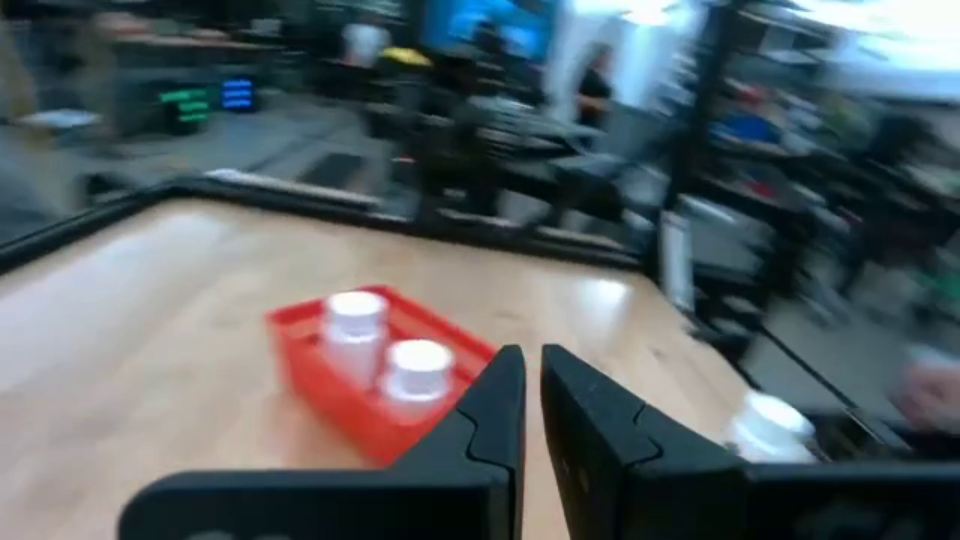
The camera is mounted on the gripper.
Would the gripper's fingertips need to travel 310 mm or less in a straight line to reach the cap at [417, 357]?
yes

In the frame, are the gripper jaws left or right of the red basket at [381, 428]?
right

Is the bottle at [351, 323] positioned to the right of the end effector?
no

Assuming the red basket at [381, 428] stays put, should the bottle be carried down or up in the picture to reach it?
down

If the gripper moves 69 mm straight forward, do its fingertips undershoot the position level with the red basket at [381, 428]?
yes

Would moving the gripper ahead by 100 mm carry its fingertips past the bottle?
no

